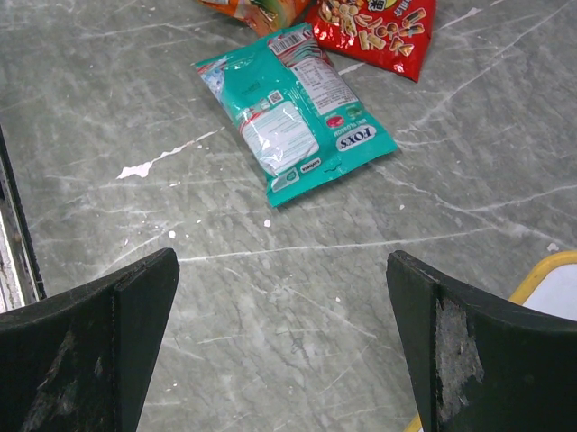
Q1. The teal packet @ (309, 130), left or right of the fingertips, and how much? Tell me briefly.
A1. About 16 mm to the right, I think.

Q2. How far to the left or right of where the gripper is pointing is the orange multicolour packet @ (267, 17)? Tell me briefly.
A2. Looks like 28 mm to the left.

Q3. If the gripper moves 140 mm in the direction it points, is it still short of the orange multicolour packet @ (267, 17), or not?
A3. yes

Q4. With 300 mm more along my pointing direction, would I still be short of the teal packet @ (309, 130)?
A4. no

